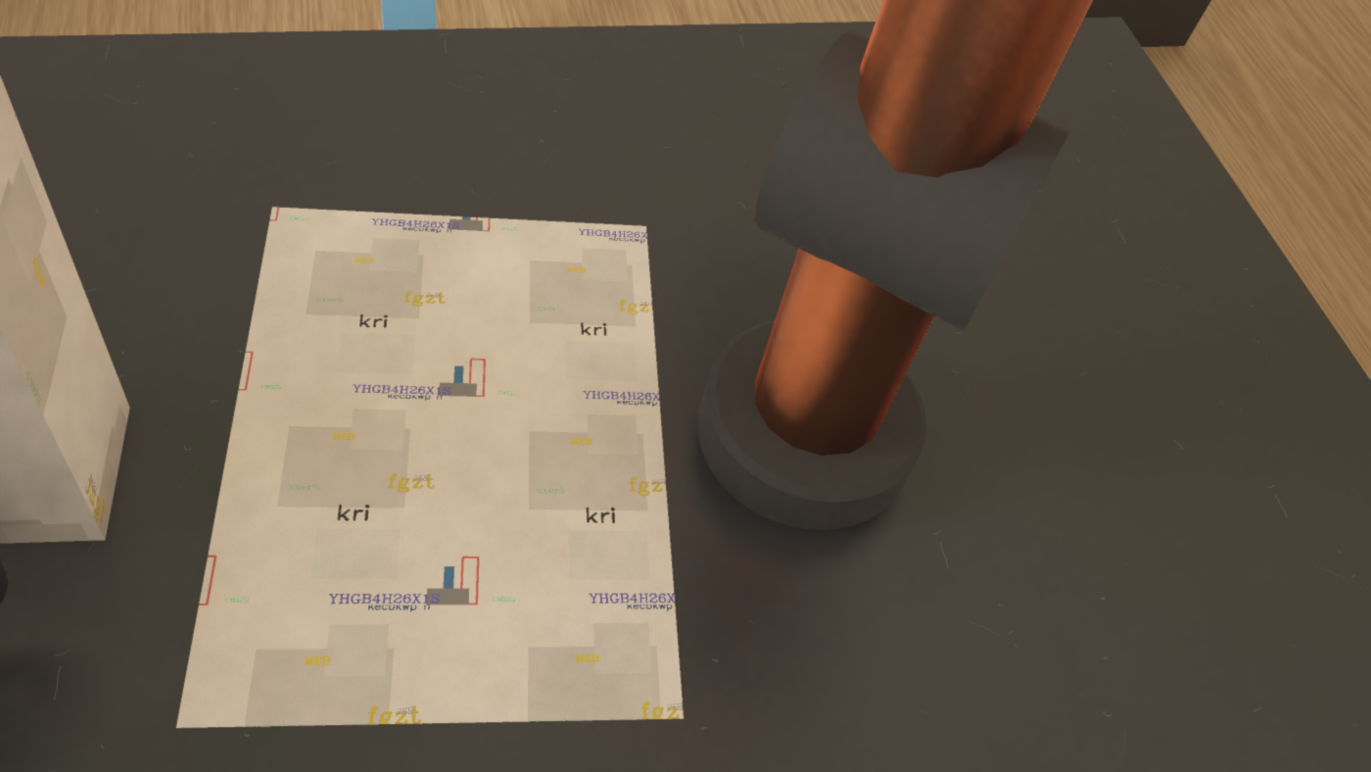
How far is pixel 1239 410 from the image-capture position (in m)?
0.673

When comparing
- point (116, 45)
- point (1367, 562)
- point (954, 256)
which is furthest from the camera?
point (116, 45)

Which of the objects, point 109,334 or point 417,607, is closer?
point 417,607

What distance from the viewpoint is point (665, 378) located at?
0.624 metres

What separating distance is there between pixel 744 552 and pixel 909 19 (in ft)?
0.893

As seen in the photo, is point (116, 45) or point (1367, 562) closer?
point (1367, 562)

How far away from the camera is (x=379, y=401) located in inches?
23.17

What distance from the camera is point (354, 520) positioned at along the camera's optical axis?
0.547 meters

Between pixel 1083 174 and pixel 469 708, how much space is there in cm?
52.9

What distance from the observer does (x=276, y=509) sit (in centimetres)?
54.5

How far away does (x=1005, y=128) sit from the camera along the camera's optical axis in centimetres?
41.2

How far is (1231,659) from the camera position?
57.4cm

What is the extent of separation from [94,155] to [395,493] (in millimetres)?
282

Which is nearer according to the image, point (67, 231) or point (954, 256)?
point (954, 256)

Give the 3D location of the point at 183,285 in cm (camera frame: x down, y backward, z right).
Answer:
(-5.2, -61.3, -26.2)

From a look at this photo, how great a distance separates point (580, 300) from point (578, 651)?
20.6 cm

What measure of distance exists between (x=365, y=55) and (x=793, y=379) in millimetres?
384

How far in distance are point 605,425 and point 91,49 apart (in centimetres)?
40.2

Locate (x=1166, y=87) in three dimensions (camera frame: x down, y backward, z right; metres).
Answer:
(-0.216, -0.851, 0.349)

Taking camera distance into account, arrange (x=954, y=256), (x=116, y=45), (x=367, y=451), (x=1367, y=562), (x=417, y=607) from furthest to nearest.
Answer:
(x=116, y=45) > (x=1367, y=562) > (x=367, y=451) > (x=417, y=607) > (x=954, y=256)

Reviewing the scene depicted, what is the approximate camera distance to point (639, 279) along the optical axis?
663 millimetres

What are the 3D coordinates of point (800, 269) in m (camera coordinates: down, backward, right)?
(-0.050, -0.501, 0.049)

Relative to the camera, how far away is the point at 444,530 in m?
0.551
